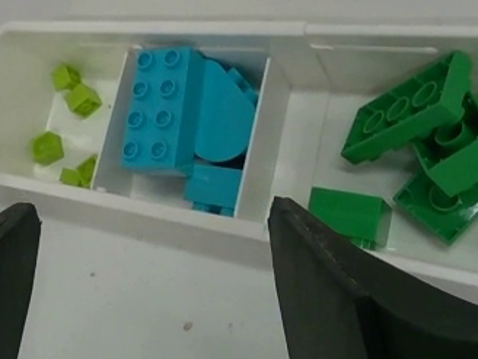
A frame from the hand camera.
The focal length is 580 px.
If the small yellow-green brick near (x=64, y=76) were moved farther out on its current side of the gripper, which way would it go in the image, right or left?
A) left
B) right
Answer:
A
Compared with the spot now at the image centre, does the small yellow-green brick near (x=64, y=76) slip out of the picture later or earlier when the camera turns left?
A) earlier
B) later
Answer:
B
